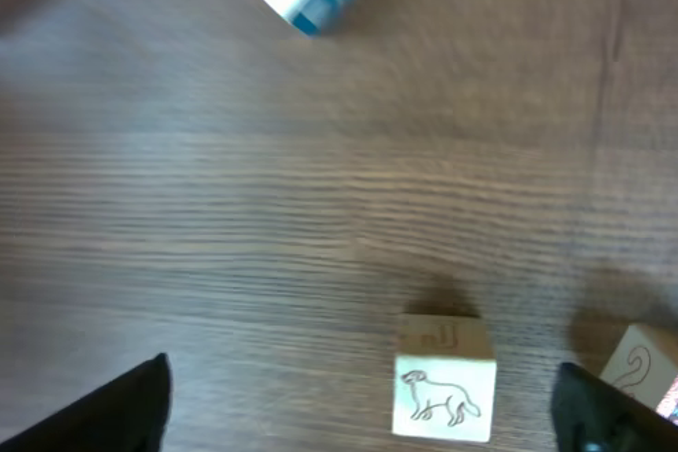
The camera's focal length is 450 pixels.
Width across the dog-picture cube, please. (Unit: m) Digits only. 0.030
